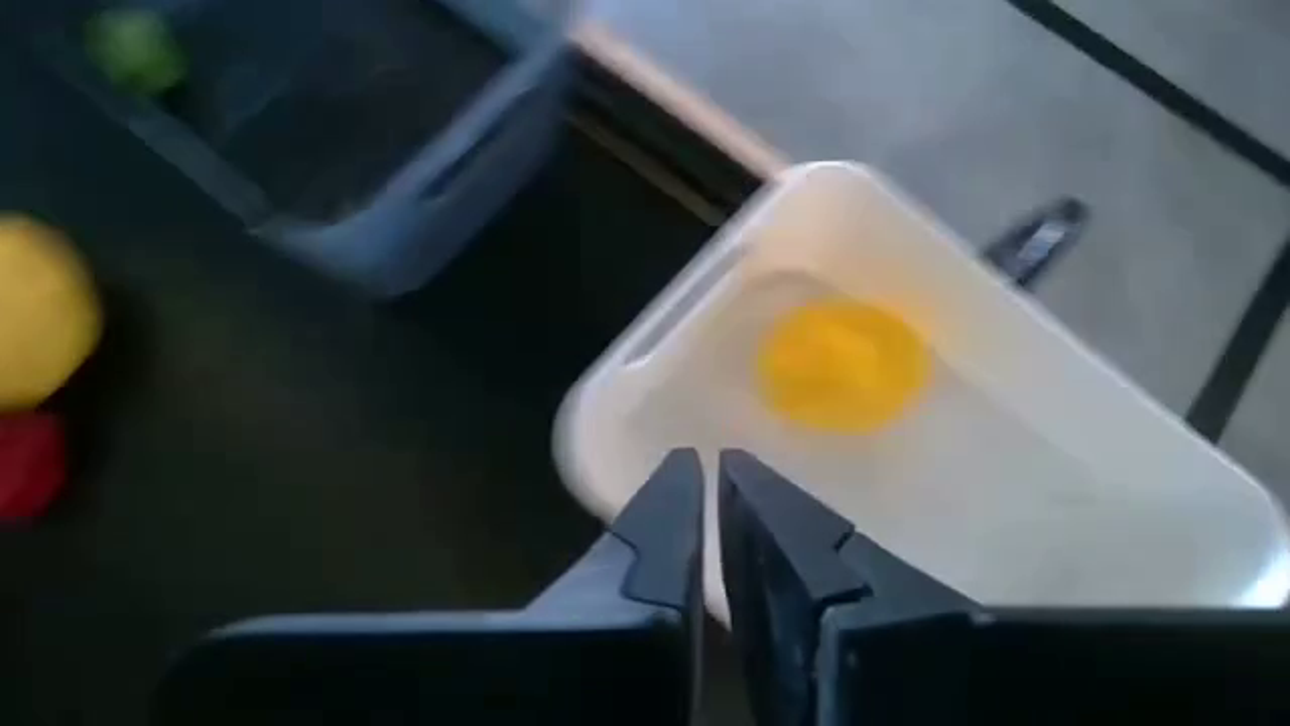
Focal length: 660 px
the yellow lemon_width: 6 cm
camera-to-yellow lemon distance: 23 cm
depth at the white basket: 22 cm
